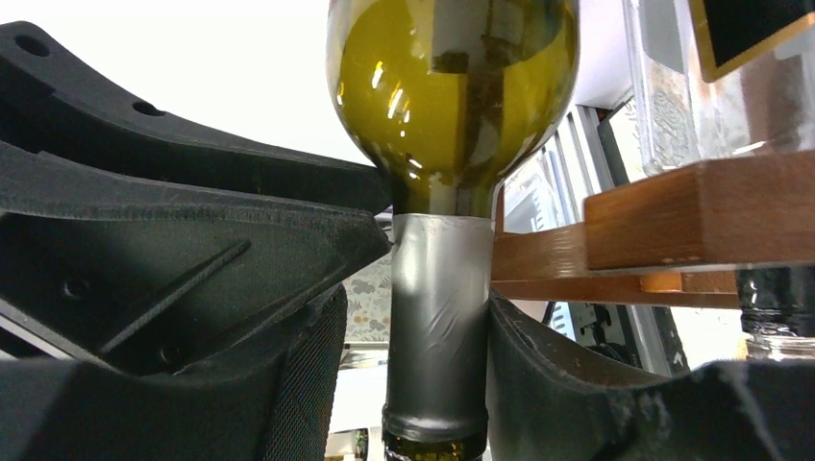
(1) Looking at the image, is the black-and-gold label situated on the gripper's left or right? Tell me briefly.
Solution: Measured against the claw, the black-and-gold label lies right.
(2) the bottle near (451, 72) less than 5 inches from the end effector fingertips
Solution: yes
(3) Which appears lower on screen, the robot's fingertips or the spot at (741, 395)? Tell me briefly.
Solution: In the picture, the spot at (741, 395) appears lower than the robot's fingertips.
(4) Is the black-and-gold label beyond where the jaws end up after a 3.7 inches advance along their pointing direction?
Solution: no
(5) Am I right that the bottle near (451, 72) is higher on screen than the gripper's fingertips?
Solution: Yes.
